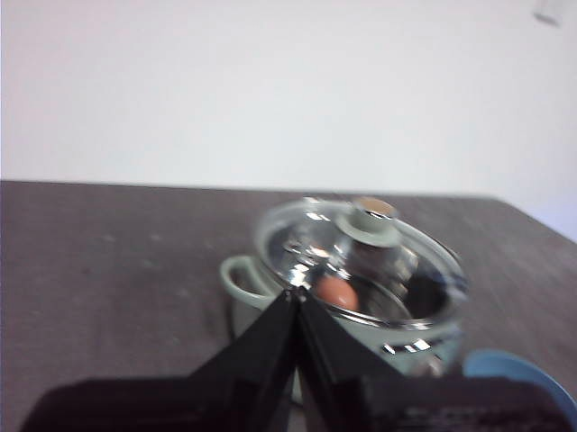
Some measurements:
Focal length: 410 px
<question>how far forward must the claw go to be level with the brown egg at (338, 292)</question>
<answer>28.5cm</answer>
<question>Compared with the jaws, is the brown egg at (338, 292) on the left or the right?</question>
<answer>right</answer>
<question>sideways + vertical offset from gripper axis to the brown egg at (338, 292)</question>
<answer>right by 4.9cm / down by 16.9cm</answer>
